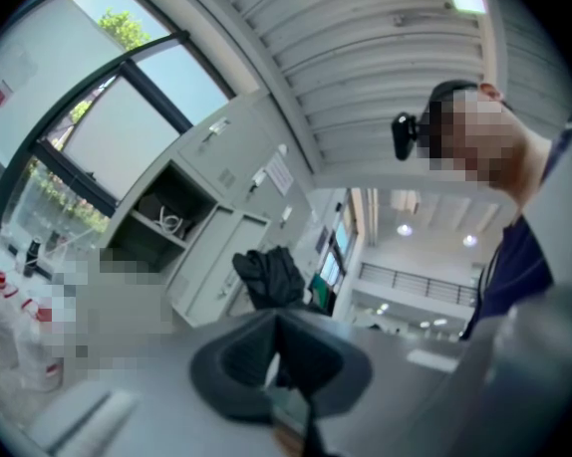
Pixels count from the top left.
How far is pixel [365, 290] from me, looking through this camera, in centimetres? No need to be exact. 528 centimetres
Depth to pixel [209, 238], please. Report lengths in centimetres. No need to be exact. 50 centimetres
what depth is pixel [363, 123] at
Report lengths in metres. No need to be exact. 1.32 metres
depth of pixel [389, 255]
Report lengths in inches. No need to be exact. 210 inches
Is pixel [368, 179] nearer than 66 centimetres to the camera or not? no
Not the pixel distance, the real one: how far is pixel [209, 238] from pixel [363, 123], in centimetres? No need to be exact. 176 centimetres
